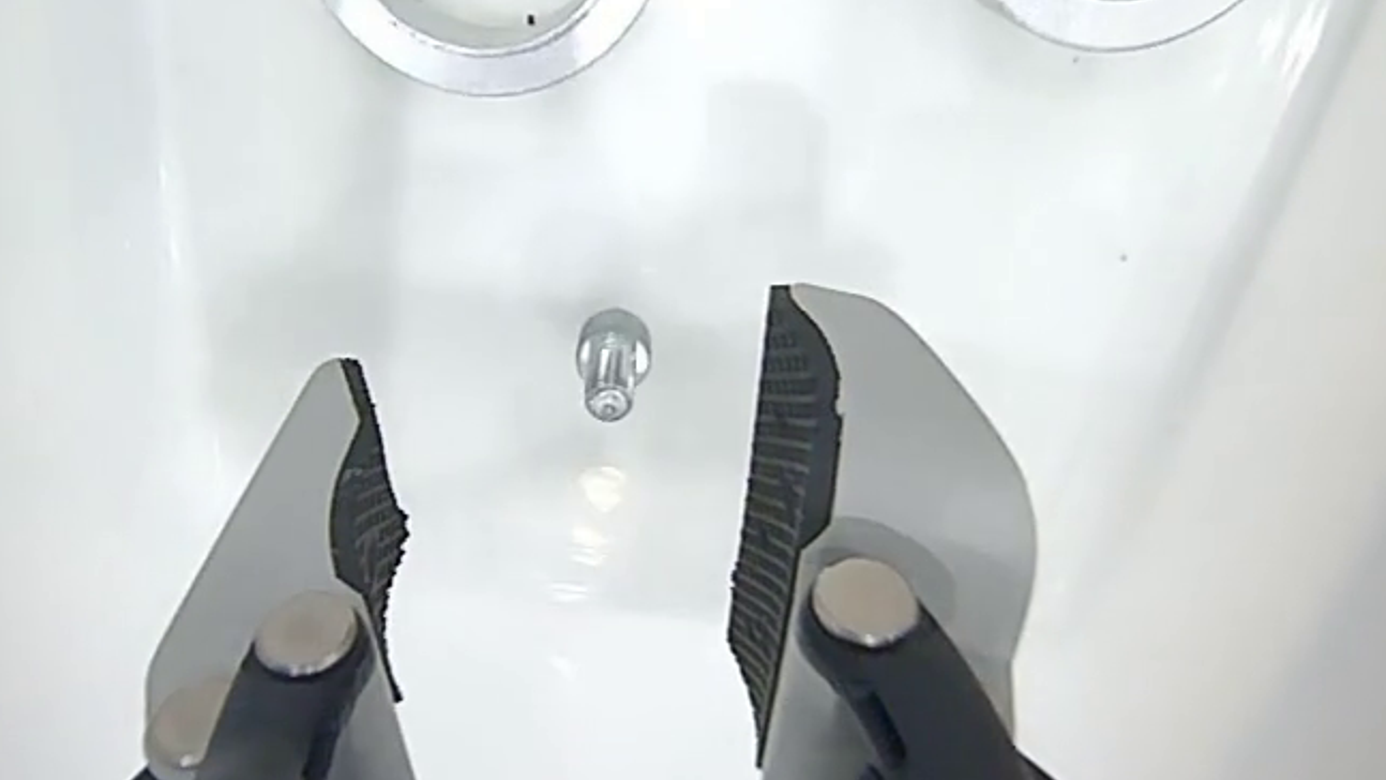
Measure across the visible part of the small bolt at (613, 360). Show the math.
Real size ≈ 1.9 cm
Opposite edges: (613, 309), (613, 423)
Apparent size = 423 - 309 = 114 px
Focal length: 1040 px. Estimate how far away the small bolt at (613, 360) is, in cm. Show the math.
Distance = focal length * real size / apparent size = 1040 * 1.9 / 114 = 17.3 cm
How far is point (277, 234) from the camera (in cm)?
16.9
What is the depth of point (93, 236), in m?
0.17
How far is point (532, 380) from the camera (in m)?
0.18
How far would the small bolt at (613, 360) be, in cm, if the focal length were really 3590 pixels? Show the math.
Distance = focal length * real size / apparent size = 3590 * 1.9 / 114 = 59.8 cm
